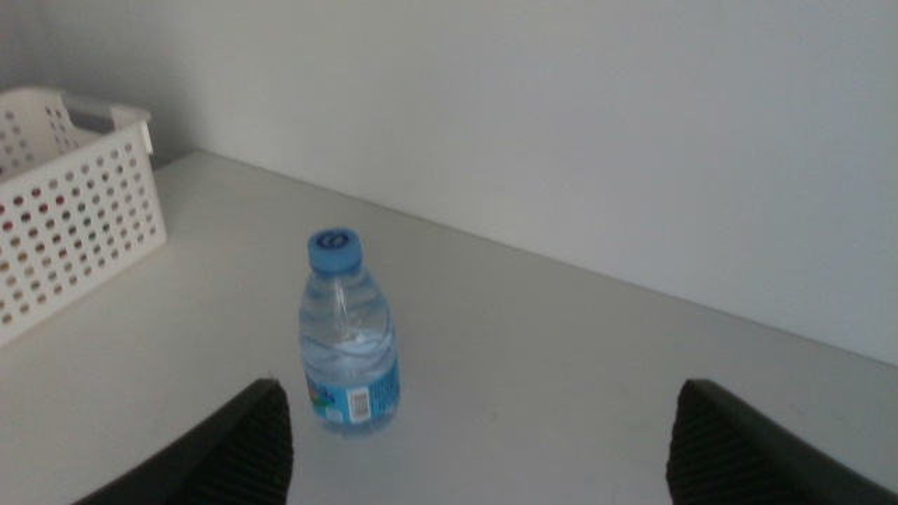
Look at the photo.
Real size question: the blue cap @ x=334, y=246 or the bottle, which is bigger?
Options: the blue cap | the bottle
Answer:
the bottle
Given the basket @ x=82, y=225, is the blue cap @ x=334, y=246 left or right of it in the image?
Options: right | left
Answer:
right
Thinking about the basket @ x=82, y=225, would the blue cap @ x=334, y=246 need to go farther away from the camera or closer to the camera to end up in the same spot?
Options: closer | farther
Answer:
farther
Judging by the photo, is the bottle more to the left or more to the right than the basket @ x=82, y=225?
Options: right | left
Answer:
right
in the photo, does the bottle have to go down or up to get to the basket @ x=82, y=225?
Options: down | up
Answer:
up
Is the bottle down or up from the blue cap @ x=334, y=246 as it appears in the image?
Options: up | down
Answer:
down
